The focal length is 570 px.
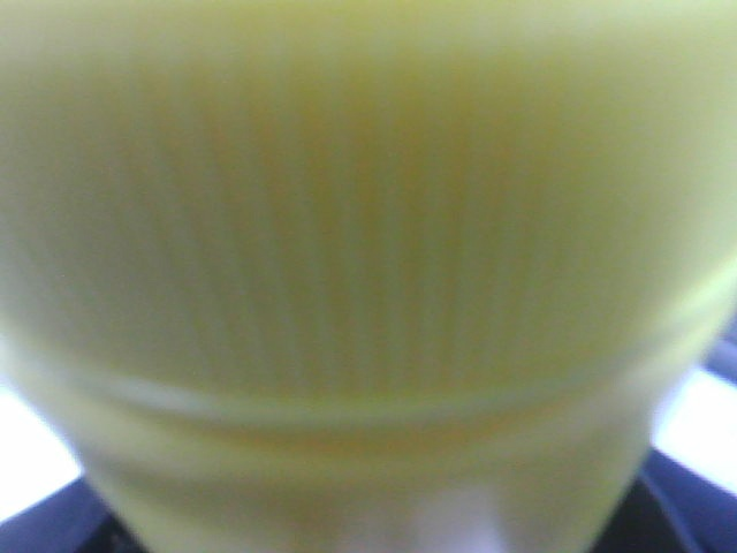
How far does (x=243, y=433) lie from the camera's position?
9.0cm

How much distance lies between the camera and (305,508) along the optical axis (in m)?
0.078

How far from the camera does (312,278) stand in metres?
0.128

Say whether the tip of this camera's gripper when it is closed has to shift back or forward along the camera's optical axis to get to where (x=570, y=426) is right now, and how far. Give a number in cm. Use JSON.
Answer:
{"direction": "forward", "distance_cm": 3.5}

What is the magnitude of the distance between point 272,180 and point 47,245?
0.193 ft

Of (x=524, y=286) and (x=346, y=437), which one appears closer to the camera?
(x=346, y=437)

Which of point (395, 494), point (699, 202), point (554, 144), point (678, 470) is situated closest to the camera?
point (678, 470)

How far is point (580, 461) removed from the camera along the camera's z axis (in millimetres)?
118

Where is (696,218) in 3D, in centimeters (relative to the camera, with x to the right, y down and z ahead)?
(9.9, -1.3, 17.1)

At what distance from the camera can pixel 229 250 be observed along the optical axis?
12.8 centimetres

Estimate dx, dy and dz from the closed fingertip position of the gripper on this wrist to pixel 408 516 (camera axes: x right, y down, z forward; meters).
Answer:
(0.005, 0.015, -0.011)

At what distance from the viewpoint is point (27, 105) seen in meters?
0.121

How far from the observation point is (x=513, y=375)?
150 mm

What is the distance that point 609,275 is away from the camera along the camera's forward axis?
15.8cm

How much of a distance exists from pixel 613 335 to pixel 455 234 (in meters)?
0.074

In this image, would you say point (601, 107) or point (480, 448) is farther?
point (601, 107)

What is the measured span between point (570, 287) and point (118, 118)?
0.382ft

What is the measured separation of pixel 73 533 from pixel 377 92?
0.091 meters

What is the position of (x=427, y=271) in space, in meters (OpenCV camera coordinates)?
(0.014, 0.002, 0.129)

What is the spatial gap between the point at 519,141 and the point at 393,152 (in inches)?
1.14

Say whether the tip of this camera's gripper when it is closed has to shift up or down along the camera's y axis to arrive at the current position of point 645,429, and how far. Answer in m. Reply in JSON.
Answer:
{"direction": "down", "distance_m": 0.022}

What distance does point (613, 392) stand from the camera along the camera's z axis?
0.562 feet

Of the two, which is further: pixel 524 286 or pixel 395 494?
pixel 524 286

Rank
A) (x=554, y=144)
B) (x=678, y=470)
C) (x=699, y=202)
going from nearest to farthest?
(x=678, y=470) < (x=554, y=144) < (x=699, y=202)

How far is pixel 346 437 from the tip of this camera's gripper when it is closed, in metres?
0.008

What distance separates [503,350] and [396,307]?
3.4cm

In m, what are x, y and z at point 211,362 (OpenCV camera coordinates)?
(-0.038, 0.024, 0.139)
